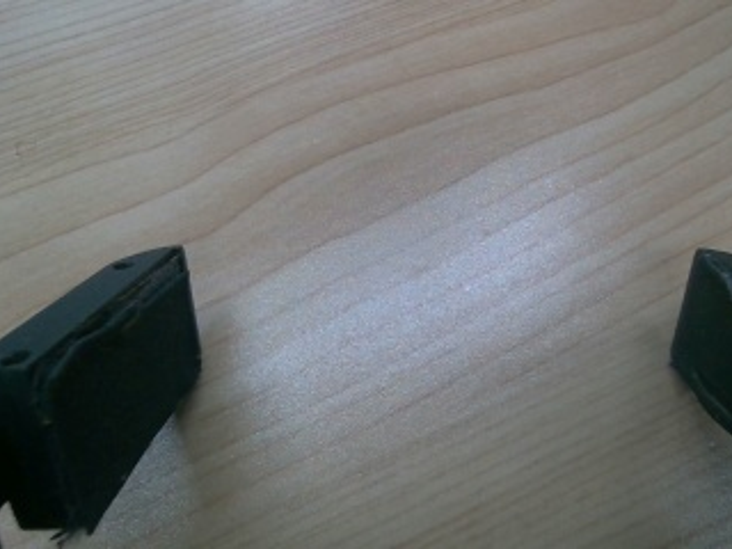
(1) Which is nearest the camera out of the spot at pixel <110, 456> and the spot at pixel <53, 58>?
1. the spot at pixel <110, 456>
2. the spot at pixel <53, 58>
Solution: 1. the spot at pixel <110, 456>
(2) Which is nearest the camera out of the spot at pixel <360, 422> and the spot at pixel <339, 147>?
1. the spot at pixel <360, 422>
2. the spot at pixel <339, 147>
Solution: 1. the spot at pixel <360, 422>
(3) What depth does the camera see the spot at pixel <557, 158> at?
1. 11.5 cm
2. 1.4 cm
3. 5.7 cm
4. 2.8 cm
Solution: 1. 11.5 cm
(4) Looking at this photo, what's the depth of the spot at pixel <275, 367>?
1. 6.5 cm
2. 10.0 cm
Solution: 2. 10.0 cm
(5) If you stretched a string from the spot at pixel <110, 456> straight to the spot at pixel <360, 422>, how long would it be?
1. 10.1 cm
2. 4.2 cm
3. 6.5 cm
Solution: 2. 4.2 cm
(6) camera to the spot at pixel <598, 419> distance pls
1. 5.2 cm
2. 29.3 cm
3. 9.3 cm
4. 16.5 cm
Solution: 3. 9.3 cm
